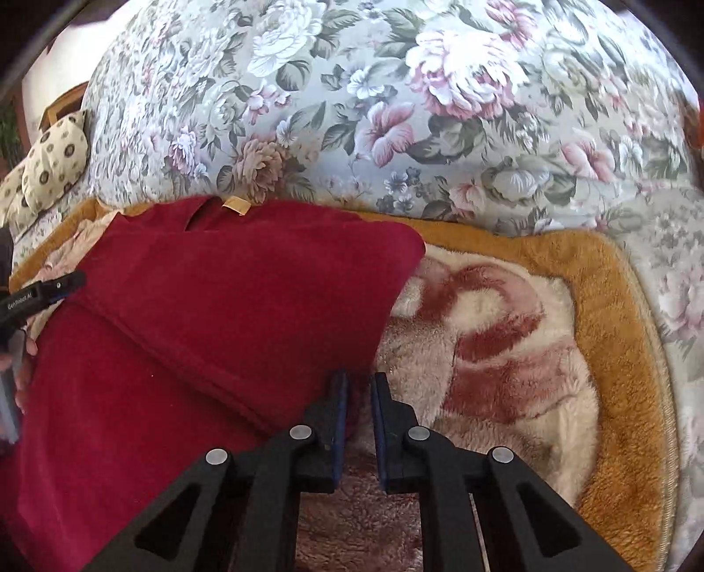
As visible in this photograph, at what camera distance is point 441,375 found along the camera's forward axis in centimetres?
12.8

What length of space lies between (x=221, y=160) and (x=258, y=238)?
8.92 inches

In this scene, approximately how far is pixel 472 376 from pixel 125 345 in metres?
0.209

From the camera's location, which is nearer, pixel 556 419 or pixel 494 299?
pixel 556 419

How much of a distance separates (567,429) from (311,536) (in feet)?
0.433

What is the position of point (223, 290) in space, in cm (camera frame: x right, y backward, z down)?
(-7.0, -13.3, -1.1)

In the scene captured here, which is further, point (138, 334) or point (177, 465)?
point (138, 334)

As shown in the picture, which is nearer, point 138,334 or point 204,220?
point 138,334

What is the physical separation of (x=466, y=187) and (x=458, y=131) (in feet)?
0.178

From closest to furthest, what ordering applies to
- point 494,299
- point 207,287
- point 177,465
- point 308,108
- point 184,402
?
point 177,465 < point 184,402 < point 207,287 < point 494,299 < point 308,108

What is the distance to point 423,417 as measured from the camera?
11.5cm

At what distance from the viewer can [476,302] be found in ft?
0.511

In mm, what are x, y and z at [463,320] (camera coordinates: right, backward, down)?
(63, -148, 6)

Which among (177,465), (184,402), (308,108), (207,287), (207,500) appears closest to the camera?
(207,500)

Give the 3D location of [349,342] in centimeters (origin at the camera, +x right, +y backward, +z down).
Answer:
(-0.2, -12.6, 1.5)

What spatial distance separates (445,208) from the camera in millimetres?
237

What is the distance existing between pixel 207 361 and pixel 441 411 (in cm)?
11.3

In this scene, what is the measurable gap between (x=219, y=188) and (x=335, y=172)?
17.1cm

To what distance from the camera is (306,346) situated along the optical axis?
0.398 feet

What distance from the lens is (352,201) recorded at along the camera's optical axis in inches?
10.53

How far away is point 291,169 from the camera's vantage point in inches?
10.49

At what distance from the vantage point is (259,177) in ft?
0.927

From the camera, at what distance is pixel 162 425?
0.325ft
